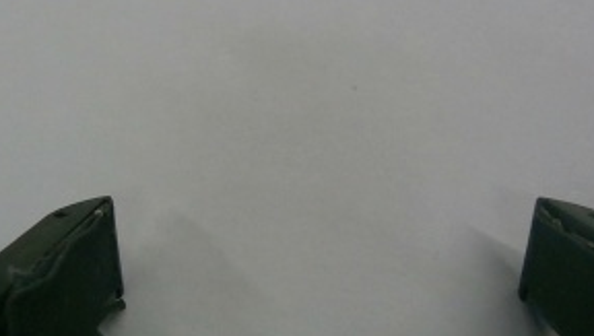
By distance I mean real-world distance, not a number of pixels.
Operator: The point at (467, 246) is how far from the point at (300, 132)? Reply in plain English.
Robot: Measured in 3D, the distance from the point at (300, 132) to the point at (467, 246) is 5.1 cm.
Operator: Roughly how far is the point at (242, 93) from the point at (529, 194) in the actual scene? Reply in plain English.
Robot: The segment joining the point at (242, 93) and the point at (529, 194) has a length of 8.0 cm.
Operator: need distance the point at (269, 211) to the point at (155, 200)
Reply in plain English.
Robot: The 3D distance between the point at (269, 211) and the point at (155, 200) comes to 2.9 cm.
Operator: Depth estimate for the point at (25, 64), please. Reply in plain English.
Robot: The point at (25, 64) sits 13.2 cm from the camera.
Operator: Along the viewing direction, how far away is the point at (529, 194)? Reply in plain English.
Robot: The range from the camera to the point at (529, 194) is 11.4 cm.
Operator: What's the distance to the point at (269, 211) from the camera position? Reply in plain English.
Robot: The point at (269, 211) sits 11.0 cm from the camera.
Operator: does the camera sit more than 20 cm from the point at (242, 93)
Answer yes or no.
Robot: no
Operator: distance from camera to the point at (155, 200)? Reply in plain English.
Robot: The camera is separated from the point at (155, 200) by 11.1 cm.
